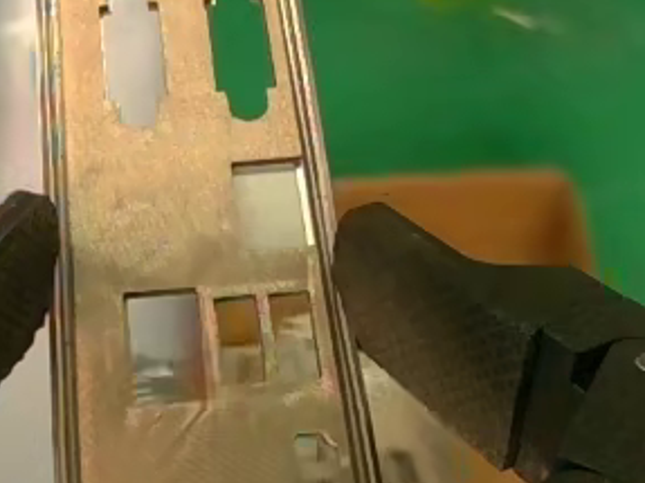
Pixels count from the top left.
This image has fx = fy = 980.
lens-to-point at (329,75) distance: 58.4 cm
lens-to-point at (104,192) distance: 17.0 cm
lens-to-point at (601,75) distance: 56.1 cm
lens-to-point at (495,66) distance: 57.2 cm
lens-to-point at (547,194) distance: 49.5 cm
lens-to-point at (376,1) distance: 60.6 cm
the point at (342,70) distance from lens: 58.4 cm
